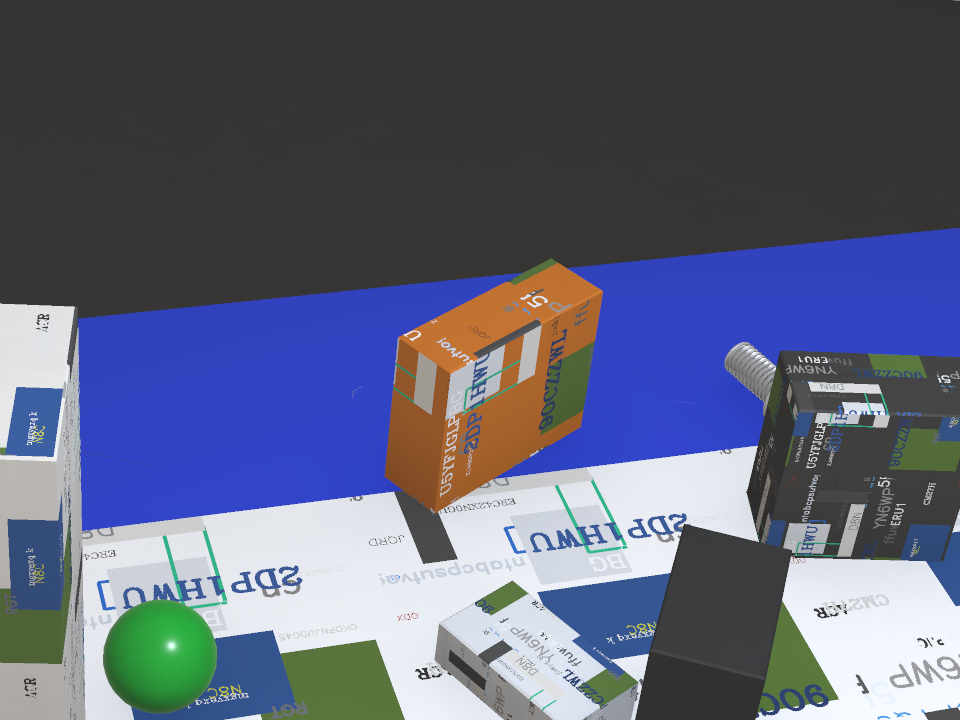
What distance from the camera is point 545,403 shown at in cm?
87.4

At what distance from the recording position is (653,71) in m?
2.88

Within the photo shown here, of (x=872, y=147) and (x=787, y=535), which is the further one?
(x=872, y=147)

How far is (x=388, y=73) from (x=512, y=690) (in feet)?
6.93

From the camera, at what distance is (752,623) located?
2.365ft

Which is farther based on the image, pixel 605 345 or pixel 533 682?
pixel 605 345

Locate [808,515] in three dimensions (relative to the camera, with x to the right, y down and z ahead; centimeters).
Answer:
(13.0, 6.1, 84.0)

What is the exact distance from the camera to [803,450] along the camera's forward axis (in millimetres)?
819

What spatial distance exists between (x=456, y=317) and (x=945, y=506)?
0.680 feet

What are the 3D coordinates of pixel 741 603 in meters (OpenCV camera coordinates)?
(0.089, 0.083, 0.728)

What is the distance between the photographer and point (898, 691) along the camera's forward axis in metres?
0.80

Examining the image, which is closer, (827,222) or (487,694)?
(487,694)

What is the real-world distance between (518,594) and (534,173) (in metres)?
1.88

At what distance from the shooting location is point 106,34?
9.235ft

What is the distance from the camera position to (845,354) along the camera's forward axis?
0.84 m

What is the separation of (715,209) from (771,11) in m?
0.55

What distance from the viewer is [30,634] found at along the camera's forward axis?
589 mm
